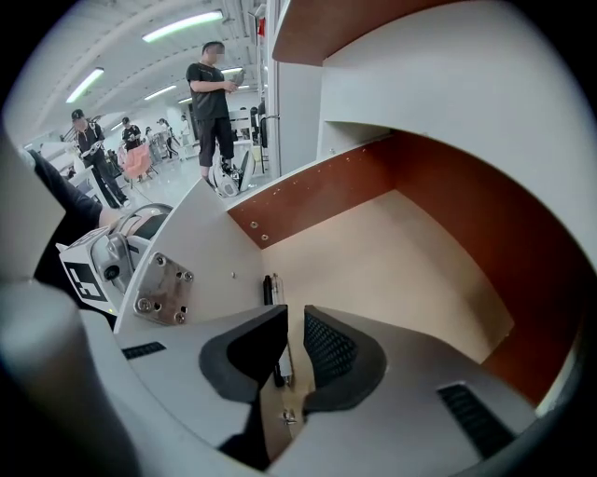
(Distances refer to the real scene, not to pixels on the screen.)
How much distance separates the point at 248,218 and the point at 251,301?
0.351 ft

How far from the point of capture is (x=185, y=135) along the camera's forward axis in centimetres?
334.9

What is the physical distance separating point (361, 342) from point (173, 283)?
10.9cm

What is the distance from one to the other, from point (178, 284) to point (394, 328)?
0.133 m

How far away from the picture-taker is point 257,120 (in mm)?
1592

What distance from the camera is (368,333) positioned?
62mm

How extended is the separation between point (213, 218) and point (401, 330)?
18.4cm

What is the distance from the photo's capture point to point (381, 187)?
0.641ft

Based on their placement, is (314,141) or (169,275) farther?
(314,141)

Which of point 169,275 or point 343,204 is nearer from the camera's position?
point 169,275

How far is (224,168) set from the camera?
1.288 metres

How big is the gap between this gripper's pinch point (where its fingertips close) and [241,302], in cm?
5.3

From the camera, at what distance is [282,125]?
28.92 inches

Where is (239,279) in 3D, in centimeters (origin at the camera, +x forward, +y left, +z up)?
(14.1, 6.1, -4.6)

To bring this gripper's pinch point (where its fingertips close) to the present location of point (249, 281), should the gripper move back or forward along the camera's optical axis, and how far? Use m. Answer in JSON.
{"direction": "forward", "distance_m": 0.049}

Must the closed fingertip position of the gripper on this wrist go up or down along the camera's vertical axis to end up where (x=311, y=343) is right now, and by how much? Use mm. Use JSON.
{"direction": "down", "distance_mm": 32}

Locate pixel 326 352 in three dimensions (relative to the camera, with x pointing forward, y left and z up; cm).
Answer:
(7.6, -1.9, -7.7)

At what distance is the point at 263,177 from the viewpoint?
5.892 feet

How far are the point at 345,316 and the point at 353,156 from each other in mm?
180

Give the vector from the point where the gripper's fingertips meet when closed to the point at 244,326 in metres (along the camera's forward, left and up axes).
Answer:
(-0.039, 0.022, 0.003)

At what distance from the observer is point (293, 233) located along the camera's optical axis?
21.7 cm

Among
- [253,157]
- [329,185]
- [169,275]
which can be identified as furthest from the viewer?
[253,157]

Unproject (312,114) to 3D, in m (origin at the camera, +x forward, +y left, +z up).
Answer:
(0.719, -0.094, 0.759)

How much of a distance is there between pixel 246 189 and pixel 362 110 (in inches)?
62.86

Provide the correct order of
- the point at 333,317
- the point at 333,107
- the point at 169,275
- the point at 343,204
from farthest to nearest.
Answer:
the point at 343,204 → the point at 333,107 → the point at 333,317 → the point at 169,275

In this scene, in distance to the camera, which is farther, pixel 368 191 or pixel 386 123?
pixel 368 191

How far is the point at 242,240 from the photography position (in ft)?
0.599
